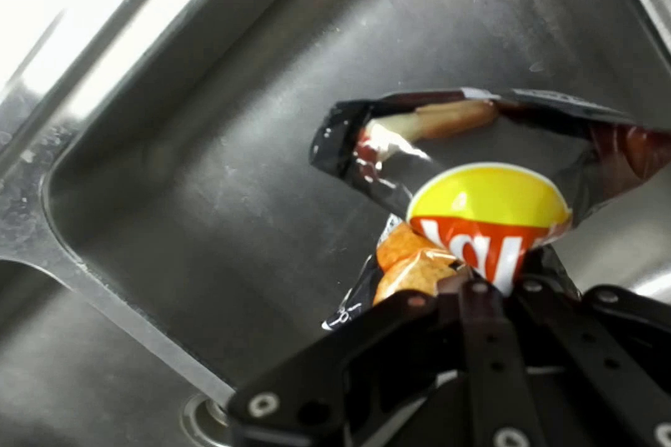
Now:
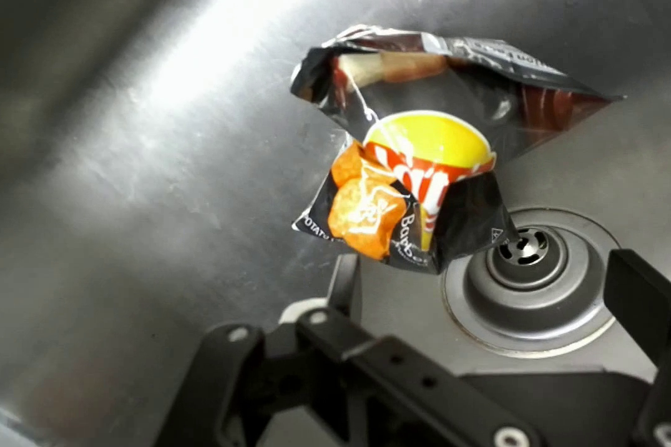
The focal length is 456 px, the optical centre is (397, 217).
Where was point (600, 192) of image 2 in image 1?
hidden
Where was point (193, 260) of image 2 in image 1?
[255, 248]
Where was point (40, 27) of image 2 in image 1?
[176, 105]
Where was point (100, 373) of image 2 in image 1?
[208, 313]
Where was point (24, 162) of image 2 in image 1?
[155, 185]
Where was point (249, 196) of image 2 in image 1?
[294, 203]
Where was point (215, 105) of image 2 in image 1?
[274, 146]
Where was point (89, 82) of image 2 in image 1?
[197, 134]
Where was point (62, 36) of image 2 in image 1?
[186, 108]
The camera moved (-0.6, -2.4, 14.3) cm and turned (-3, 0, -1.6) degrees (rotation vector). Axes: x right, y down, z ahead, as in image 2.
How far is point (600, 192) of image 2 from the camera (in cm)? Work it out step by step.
In image 1: hidden, so can't triangulate
Estimated depth ≈ 25.6 cm
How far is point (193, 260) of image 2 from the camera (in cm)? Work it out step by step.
In image 1: (255, 248)
Lens distortion: small
Without the rotation = (255, 248) rotated by (3, 0, 1.6) degrees = (255, 220)
Disparity in x = 255 - 193 = 62 px
Pixels from centre = 255 - 397 = -142 px
Depth = (focal length · move right - pixels from centre · move ahead) / disparity = (456 · (-0.6) - (-142) · 14.3) / 62 = (-273.6 - (-2030.6)) / 62 = 1757 / 62 = 28.3 cm
